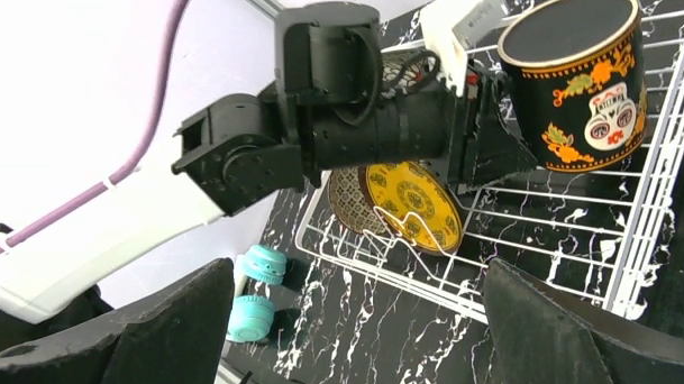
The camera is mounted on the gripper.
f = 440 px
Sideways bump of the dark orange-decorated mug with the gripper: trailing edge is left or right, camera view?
left

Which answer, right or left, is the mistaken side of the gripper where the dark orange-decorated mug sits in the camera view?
left

